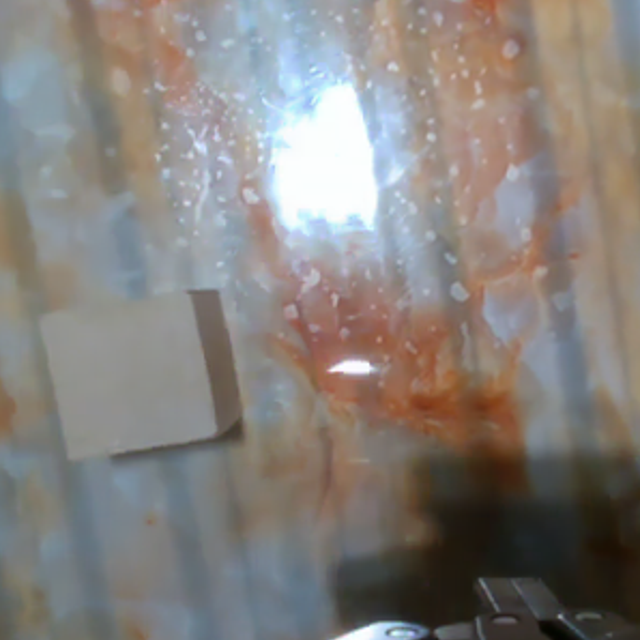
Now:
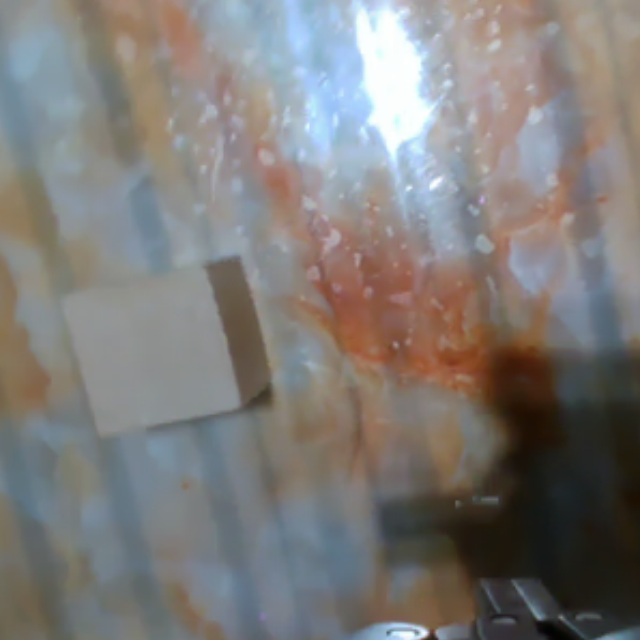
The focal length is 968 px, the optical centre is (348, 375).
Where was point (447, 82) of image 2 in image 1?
[431, 136]
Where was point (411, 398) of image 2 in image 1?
[381, 439]
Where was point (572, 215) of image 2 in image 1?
[544, 269]
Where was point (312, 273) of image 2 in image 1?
[289, 312]
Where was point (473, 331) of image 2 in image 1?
[446, 376]
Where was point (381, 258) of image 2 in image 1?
[358, 300]
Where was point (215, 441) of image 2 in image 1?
[183, 475]
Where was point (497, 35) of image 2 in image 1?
[480, 95]
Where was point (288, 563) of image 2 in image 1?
[250, 604]
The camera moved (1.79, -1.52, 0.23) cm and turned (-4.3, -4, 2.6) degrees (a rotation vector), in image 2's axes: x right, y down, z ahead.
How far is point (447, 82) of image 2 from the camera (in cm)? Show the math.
Match in image 1: (431, 136)
Lens distortion: small
With the camera's turn undone = (431, 136) rotated by (4.3, 4, -2.6) degrees = (489, 50)
Shift in x = 489 - 447 = 42 px
Pixels from centre = 489 - 348 = 141 px
Depth = (focal length * move right - pixels from centre * move ahead) / shift = (968 * 1.79 - 141 * 0.23) / 42 = (1732.72 - 32.43) / 42 = 1700.29 / 42 = 40.5 cm
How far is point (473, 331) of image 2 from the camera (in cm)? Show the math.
Match in image 1: (446, 376)
Lens distortion: small
With the camera's turn undone = (446, 376) rotated by (4.3, 4, -2.6) degrees = (514, 297)
Shift in x = 514 - 473 = 41 px
Pixels from centre = 514 - 348 = 166 px
Depth = (focal length * move right - pixels from centre * move ahead) / shift = (968 * 1.79 - 166 * 0.23) / 41 = (1732.72 - 38.18) / 41 = 1694.54 / 41 = 41.3 cm
